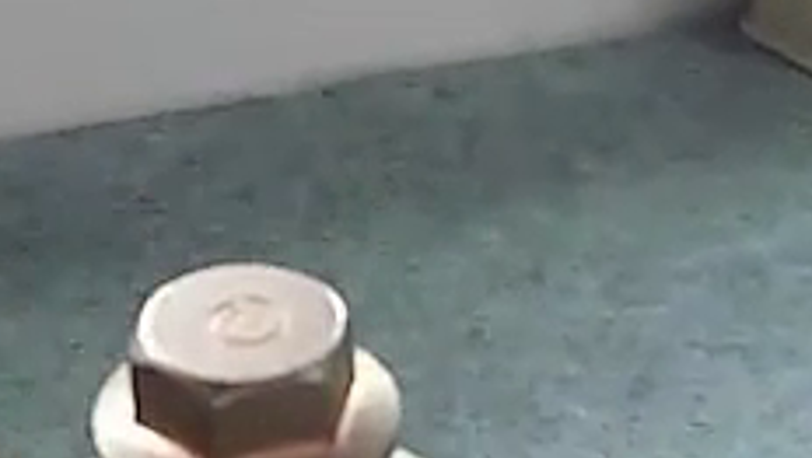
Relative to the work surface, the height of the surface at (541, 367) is 0 in.
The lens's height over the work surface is 10 in.
